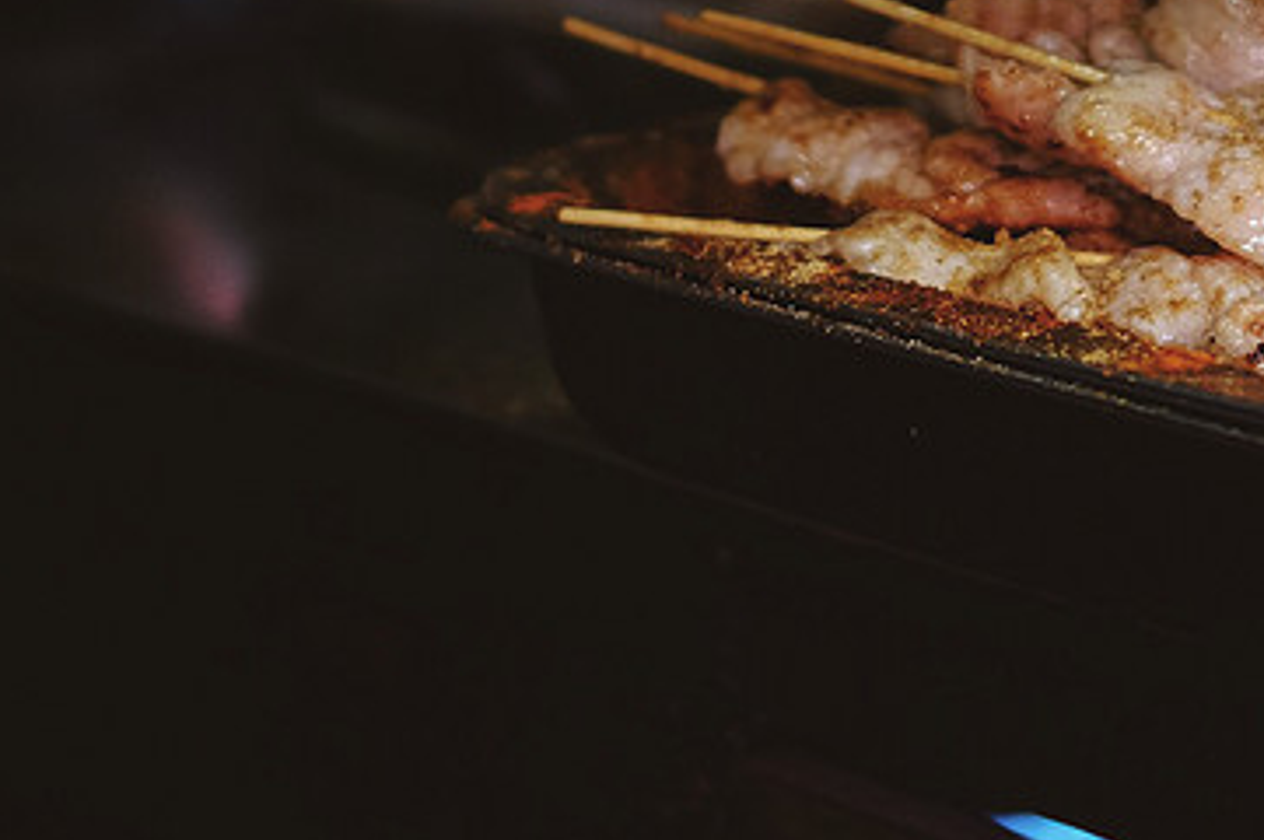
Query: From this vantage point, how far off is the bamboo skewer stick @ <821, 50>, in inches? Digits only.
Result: 40.9
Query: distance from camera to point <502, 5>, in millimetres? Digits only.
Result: 1204
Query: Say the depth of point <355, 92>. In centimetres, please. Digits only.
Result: 128.5
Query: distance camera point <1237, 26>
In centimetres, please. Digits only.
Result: 102.7
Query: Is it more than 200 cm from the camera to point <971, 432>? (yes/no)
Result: No
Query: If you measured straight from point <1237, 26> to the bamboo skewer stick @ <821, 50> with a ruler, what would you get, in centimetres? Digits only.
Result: 8.7
